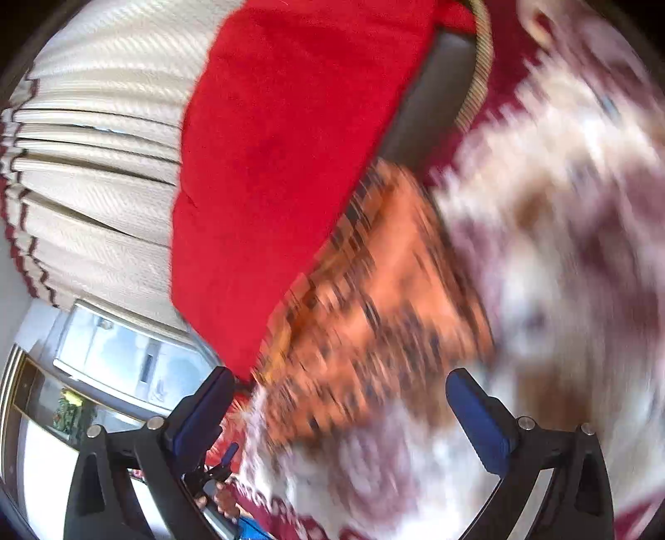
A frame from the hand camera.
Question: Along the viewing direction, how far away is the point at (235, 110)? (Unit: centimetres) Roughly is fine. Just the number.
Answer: 36

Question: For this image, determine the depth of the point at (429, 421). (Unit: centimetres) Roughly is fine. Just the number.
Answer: 17

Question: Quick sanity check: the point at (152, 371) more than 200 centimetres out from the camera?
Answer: no

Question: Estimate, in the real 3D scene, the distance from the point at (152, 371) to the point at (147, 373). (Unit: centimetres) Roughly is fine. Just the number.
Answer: 4

